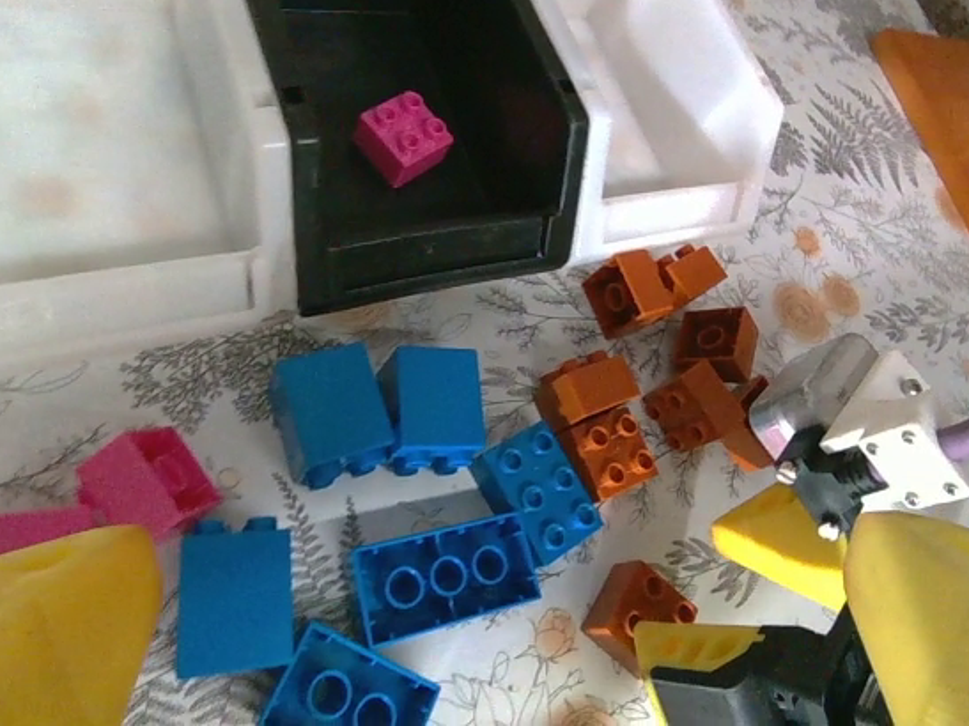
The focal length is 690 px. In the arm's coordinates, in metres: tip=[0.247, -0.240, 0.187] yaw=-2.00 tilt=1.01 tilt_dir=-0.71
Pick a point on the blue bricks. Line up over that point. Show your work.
Blue bricks: at (378, 411)
Where the gripper would land: (307, 625)
Offset right in the image: about 0.015 m
Offset up in the image: about 0.068 m
Image right, in the arm's axes = (cos(yaw), sin(yaw)) = (cos(-2.00), sin(-2.00)) = (-0.416, -0.909)
Image up, in the arm's axes = (-sin(yaw), cos(yaw)) = (0.909, -0.416)
Move = offset right * image right + offset up * image up = 0.015 * (-0.416, -0.909) + 0.068 * (0.909, -0.416) = (0.056, -0.042) m
New position = tip + move = (0.247, -0.240) + (0.056, -0.042) = (0.303, -0.282) m
Length of the move = sqrt(0.056^2 + (-0.042)^2) = 0.070 m
Lined up to begin with (within 0.02 m)? 0.070 >= 0.02, so no
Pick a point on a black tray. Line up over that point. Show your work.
Black tray: at (567, 142)
Where the gripper would land: (307, 625)
Offset right in the image: about 0.074 m
Offset up in the image: about 0.176 m
Image right, in the arm's axes = (cos(yaw), sin(yaw)) = (cos(-2.00), sin(-2.00)) = (-0.416, -0.909)
Image up, in the arm's axes = (-sin(yaw), cos(yaw)) = (0.909, -0.416)
Move = offset right * image right + offset up * image up = 0.074 * (-0.416, -0.909) + 0.176 * (0.909, -0.416) = (0.129, -0.140) m
New position = tip + move = (0.247, -0.240) + (0.129, -0.140) = (0.376, -0.380) m
Length of the move = sqrt(0.129^2 + (-0.140)^2) = 0.190 m
Lined up to begin with (within 0.02 m)? 0.190 >= 0.02, so no
